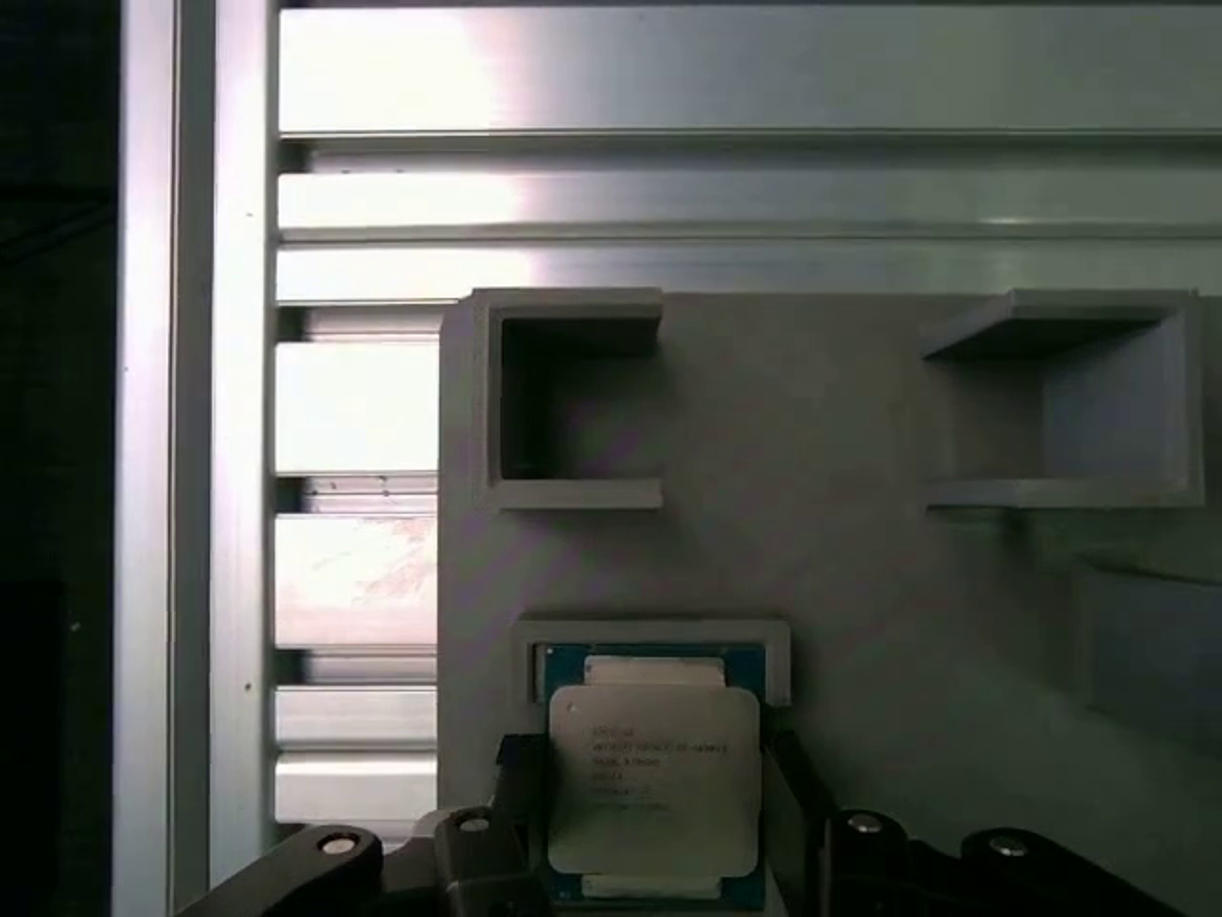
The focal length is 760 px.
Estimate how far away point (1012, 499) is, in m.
0.13
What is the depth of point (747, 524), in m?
0.17
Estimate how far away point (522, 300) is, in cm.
13.3
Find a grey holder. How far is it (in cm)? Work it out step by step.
Location: (1096, 371)
Edge pixels: (959, 399), (1200, 399)
Size in pixels = 1200 - 959 = 241 px
Physical size ~ 4.6 cm
Distance = focal length * physical size / size in pixels = 760 * 4.6 / 241 = 14.5 cm
